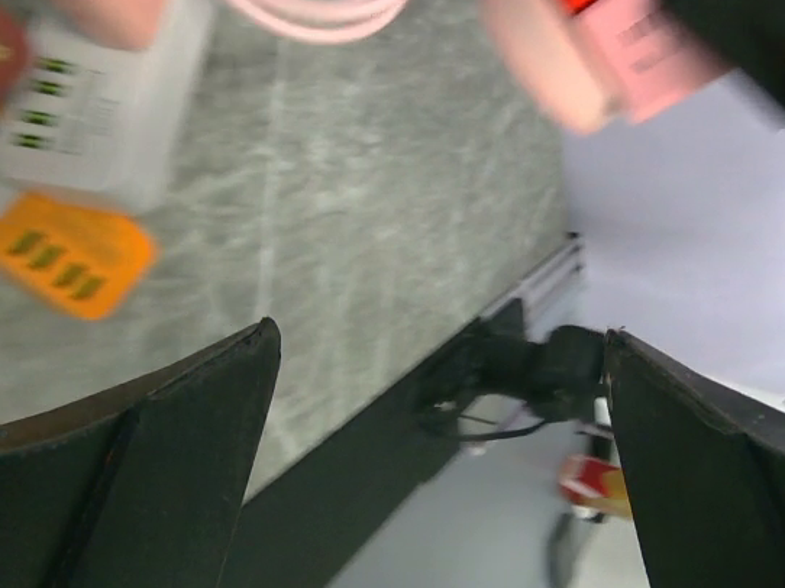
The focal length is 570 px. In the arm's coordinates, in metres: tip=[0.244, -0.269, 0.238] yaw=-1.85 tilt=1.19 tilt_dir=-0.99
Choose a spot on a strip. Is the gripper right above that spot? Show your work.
Strip: at (87, 109)
Spot straight below the gripper: (80, 283)
Gap right in the image ≈ -0.007 m
Gap up in the image ≈ 0.073 m
Image right, in the arm's axes = (cos(yaw), sin(yaw)) = (cos(-1.85), sin(-1.85)) = (-0.276, -0.961)
Image up, in the arm's axes = (-sin(yaw), cos(yaw)) = (0.961, -0.276)
Move = gap right × image right + gap up × image up = -0.007 × (-0.276, -0.961) + 0.073 × (0.961, -0.276) = (0.072, -0.013) m
Target = tip + move = (0.244, -0.269) + (0.072, -0.013) = (0.316, -0.282) m
Distance to move = √(0.072² + (-0.013)²) = 0.073 m
Lined up (within 0.02 m)? 0.073 ≥ 0.02, so no
